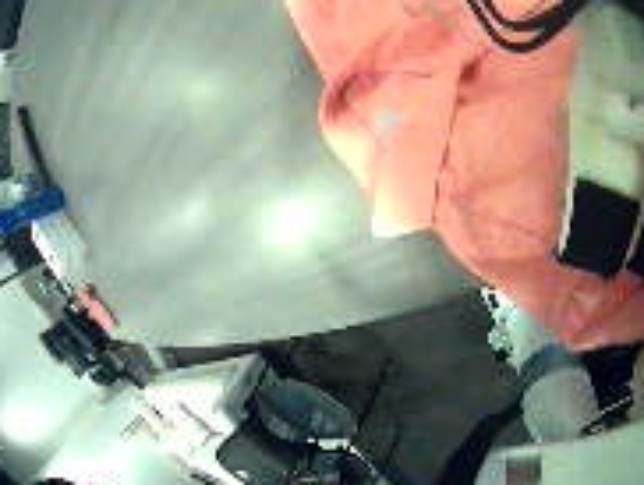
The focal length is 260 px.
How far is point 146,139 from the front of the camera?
1.201 ft

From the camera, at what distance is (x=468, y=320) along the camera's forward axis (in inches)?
46.04

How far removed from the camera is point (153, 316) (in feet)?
2.025

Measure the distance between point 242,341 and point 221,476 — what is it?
6.171 ft

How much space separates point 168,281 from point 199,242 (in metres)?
0.174

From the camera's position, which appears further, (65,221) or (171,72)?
(65,221)

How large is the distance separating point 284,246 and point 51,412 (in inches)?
205.99

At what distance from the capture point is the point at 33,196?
18.03 inches

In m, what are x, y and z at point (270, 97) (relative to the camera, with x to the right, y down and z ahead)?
(-0.054, -0.171, 0.285)

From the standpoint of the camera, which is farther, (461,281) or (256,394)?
(256,394)

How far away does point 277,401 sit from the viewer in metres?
1.218

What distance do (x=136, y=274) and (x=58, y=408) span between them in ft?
15.693

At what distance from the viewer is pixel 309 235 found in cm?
34.9

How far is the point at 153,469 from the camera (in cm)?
265.2

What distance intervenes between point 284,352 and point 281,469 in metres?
0.772

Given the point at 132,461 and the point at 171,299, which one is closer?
the point at 171,299

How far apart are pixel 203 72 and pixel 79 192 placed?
0.534m

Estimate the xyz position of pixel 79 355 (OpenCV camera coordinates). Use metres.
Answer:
(-3.568, 1.692, 2.688)

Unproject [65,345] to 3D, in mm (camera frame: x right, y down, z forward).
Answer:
(-3780, 1522, 2601)

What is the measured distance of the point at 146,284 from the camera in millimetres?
556

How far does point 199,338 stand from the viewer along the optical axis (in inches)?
22.34

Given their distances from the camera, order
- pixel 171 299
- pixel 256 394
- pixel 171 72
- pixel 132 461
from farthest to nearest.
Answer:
1. pixel 132 461
2. pixel 256 394
3. pixel 171 299
4. pixel 171 72

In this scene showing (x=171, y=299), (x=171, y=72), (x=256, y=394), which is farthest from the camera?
(x=256, y=394)
